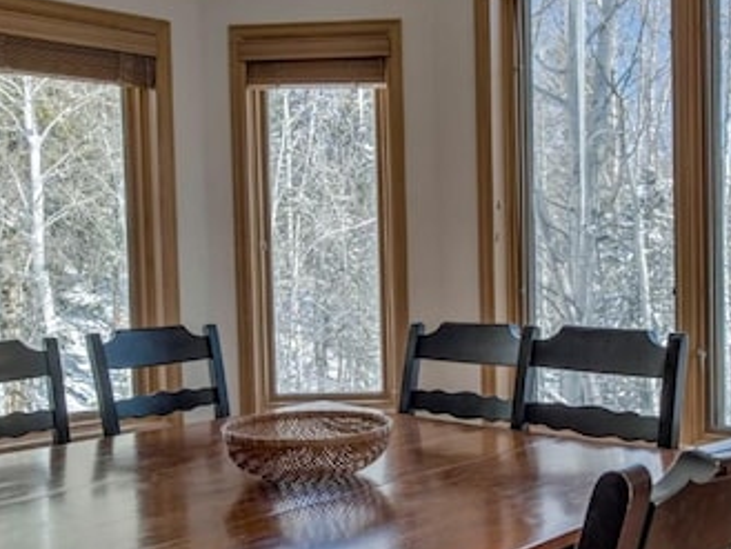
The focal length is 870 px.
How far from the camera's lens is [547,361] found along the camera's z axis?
2.18m

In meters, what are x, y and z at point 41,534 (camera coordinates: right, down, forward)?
(-0.50, 0.40, 1.35)

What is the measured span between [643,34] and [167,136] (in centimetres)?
180

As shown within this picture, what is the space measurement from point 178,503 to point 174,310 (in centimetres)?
199

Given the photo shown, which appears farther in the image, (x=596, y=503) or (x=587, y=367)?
(x=587, y=367)

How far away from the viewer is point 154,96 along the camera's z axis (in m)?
3.44

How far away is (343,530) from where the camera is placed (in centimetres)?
133

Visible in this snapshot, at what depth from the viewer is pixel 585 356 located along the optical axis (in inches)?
83.0

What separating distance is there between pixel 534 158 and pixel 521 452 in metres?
1.66

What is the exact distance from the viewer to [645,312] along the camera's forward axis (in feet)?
9.37

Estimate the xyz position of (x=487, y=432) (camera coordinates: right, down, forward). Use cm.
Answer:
(29, 37, 205)

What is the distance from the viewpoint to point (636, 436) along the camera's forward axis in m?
1.97

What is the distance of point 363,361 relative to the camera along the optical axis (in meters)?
3.56

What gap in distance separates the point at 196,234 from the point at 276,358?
60cm

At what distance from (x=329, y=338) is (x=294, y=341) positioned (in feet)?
0.48

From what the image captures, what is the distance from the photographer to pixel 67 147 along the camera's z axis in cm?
332

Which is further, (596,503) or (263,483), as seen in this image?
(263,483)

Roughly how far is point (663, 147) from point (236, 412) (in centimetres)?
190

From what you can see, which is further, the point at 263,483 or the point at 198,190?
the point at 198,190

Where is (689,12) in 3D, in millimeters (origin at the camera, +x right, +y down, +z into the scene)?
(1004, -809, 2694)

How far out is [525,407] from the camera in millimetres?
2225

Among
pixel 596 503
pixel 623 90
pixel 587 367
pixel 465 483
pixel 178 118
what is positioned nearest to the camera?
pixel 596 503

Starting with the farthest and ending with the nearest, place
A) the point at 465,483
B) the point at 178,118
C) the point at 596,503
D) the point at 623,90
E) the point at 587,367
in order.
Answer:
the point at 178,118
the point at 623,90
the point at 587,367
the point at 465,483
the point at 596,503
